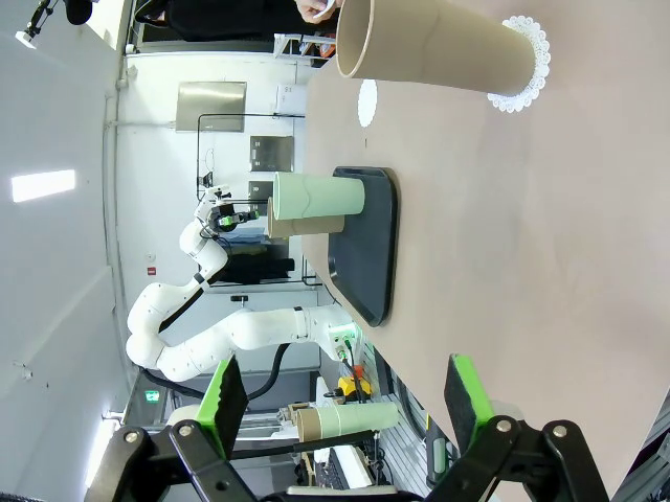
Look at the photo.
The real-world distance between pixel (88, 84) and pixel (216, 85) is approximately 152 centimetres.
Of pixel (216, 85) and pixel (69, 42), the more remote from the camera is pixel (216, 85).
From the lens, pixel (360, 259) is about 71 centimetres away.
